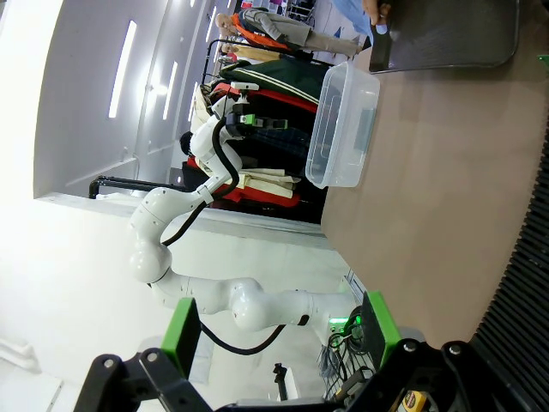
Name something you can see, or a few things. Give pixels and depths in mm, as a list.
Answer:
- rack (523, 283): 250 mm

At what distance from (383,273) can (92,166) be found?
299.3cm

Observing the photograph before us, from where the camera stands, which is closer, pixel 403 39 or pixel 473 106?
pixel 473 106

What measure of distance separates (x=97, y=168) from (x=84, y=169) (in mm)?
306

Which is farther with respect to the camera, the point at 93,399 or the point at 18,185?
the point at 18,185

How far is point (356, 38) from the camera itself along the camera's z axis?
9.624 feet

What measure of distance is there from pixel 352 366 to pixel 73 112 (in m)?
2.60

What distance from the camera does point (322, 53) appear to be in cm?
381.8

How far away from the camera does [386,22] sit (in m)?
0.56

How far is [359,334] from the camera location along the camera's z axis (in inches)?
33.13

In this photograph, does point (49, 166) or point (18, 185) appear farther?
point (49, 166)

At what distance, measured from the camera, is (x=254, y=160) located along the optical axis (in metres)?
1.97

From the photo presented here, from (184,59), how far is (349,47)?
12.416 feet

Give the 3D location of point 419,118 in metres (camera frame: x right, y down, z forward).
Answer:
(0.278, -0.180, 0.532)

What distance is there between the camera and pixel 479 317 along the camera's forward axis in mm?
316

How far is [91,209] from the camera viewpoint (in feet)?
6.07

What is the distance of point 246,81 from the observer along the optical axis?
5.870ft

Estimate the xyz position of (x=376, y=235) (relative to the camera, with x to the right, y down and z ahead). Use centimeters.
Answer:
(22.0, 5.0, 64.9)
